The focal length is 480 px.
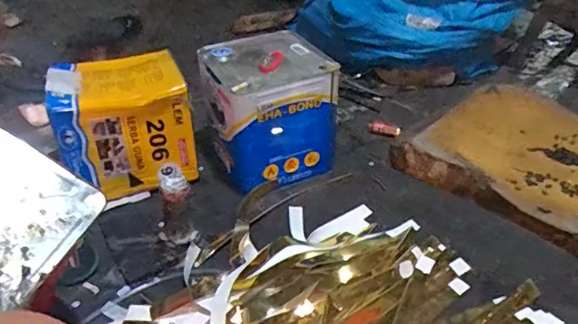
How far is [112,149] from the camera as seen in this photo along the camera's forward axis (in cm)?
94.9

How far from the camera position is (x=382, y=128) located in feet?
3.940

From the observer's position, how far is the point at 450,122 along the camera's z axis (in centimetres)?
110.6

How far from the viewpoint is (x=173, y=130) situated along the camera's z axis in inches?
37.92

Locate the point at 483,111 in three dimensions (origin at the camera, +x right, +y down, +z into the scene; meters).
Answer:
(0.469, -0.122, 1.154)

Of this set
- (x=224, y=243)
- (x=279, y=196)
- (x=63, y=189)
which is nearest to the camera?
(x=63, y=189)

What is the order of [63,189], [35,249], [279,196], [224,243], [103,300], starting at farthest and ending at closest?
1. [279,196]
2. [224,243]
3. [103,300]
4. [63,189]
5. [35,249]

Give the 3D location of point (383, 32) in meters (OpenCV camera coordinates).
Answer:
(0.268, -0.366, 1.359)

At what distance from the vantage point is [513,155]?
1058 millimetres

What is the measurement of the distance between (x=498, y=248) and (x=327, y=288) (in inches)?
13.61

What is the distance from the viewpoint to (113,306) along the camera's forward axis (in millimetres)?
806

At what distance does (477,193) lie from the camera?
0.986 meters

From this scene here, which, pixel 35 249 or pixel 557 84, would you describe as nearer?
pixel 35 249

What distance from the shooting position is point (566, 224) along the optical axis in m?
0.886

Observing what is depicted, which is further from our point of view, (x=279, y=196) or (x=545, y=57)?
(x=545, y=57)

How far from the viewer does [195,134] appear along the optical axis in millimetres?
985

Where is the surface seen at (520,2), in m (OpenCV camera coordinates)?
(0.651, -0.448, 1.347)

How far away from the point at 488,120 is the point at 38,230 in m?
0.975

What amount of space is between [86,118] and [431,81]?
945 mm

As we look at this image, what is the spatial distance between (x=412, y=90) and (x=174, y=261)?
2.814 ft

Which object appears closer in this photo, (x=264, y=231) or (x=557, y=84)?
(x=264, y=231)

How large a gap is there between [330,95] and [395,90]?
0.473m

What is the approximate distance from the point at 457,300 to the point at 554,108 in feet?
2.092
